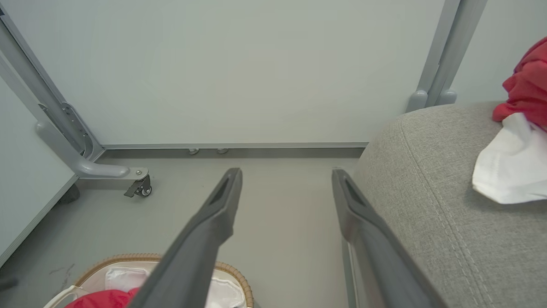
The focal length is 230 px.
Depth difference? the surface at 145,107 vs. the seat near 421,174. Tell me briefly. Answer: Close to 41.1 centimeters.
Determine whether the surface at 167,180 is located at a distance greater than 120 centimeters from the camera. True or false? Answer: False.
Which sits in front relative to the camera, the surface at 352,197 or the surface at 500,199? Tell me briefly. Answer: The surface at 352,197, by the look of it.
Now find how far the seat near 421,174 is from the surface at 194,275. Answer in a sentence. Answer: My estimate is 24.1 centimeters.
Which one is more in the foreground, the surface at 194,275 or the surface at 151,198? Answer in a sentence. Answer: It looks like the surface at 194,275 is nearer.
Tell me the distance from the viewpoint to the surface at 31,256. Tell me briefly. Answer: Maybe 55.3 centimeters.
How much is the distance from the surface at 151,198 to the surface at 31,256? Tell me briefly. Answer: Just about 31.8 centimeters.
